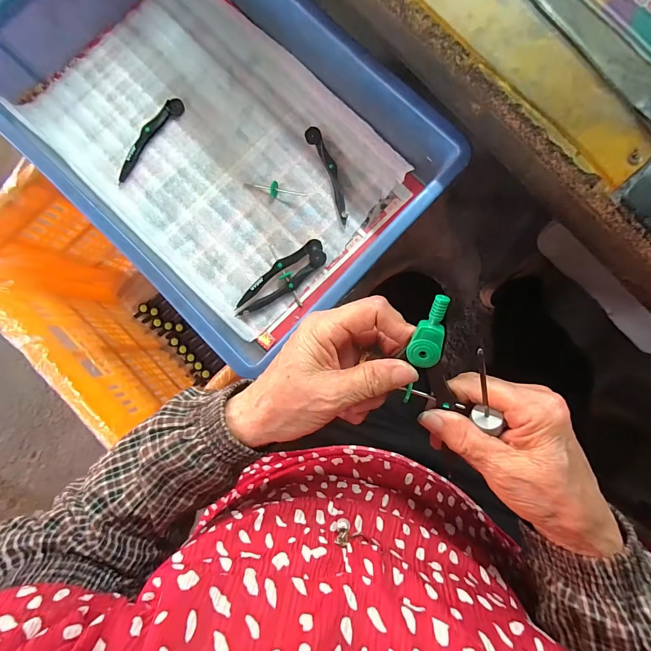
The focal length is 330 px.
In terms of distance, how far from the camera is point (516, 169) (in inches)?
10.55

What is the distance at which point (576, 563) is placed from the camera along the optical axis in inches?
7.68

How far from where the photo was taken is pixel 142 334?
1.960 ft

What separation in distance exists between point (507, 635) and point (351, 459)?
159 mm

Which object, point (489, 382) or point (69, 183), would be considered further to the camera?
point (69, 183)

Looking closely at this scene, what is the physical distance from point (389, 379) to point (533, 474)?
94 mm

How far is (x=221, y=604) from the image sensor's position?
0.167m

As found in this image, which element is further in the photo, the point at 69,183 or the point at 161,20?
the point at 161,20

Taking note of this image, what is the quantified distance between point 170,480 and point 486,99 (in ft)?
1.161

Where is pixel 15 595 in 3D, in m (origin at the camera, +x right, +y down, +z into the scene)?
(-0.182, 0.158, 0.191)

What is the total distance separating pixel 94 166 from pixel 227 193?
15.4cm

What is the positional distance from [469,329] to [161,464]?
2.710ft

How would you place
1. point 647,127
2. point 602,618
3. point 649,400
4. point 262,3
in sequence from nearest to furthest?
point 602,618 → point 647,127 → point 262,3 → point 649,400

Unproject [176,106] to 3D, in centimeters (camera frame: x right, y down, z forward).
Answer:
(-17.0, -24.9, 37.1)

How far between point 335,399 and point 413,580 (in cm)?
11.9

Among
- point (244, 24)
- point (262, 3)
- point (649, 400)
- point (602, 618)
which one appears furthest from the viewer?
point (649, 400)

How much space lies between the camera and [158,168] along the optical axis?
1.214ft

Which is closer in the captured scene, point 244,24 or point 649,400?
point 244,24

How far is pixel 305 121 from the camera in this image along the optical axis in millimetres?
368

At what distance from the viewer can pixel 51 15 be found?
0.344 metres

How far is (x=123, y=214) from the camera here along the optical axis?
35.4 centimetres

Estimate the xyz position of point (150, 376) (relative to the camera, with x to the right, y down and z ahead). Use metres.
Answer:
(-0.274, 0.080, 0.512)

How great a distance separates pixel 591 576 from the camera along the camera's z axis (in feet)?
0.626
